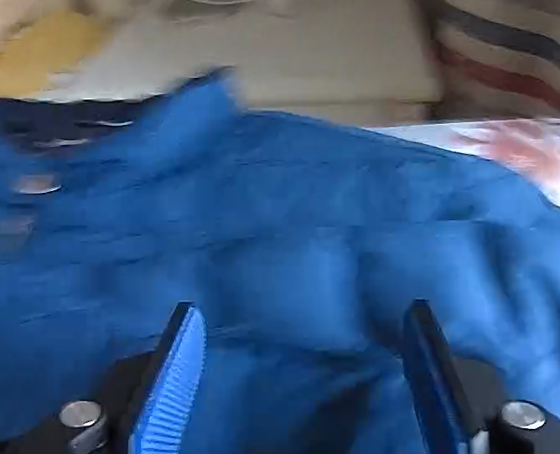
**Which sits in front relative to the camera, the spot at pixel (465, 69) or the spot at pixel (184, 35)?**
I'd say the spot at pixel (465, 69).

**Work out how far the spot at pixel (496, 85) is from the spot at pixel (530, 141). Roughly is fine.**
Somewhere around 389 millimeters.

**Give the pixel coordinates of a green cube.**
I don't see a green cube.

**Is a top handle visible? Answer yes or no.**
No.

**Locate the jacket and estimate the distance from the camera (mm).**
(135, 265), 193 millimeters

